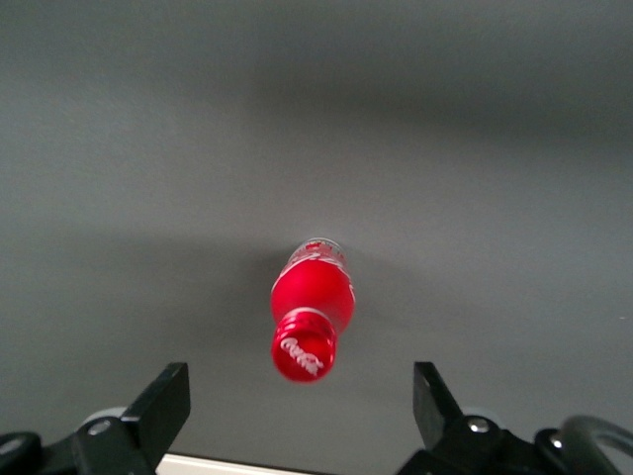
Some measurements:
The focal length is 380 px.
<question>How far from the camera would you say the spot at pixel [222, 453] is?
1) 0.523 meters
2) 0.361 meters
3) 0.757 meters</question>
<answer>2) 0.361 meters</answer>
<question>The spot at pixel [362, 298] to the spot at pixel [589, 38], how far?
1) 0.100 meters
2) 0.170 meters
3) 0.289 meters</question>
<answer>3) 0.289 meters</answer>
<question>What's the distance from my viewpoint to the spot at pixel [589, 38]?
1) 0.312 meters
2) 0.533 meters</question>
<answer>1) 0.312 meters</answer>
